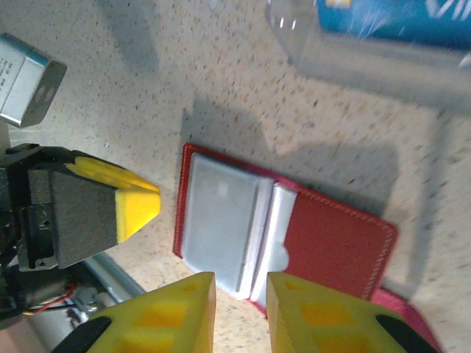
From the camera's view, if the gripper moved a little leftward, would the space between it and the blue credit card @ column 425, row 22 get smaller or larger?
Answer:
larger
If the gripper's lateral error is its position minus the blue credit card @ column 425, row 22's, with rightward positive in the camera view, is that error negative or positive?
Answer:
negative
Suppose a fan blew on the red cover @ column 339, row 245 from the side that faces the centre of the picture. Which way would it get pushed, right or left?
Answer:
right
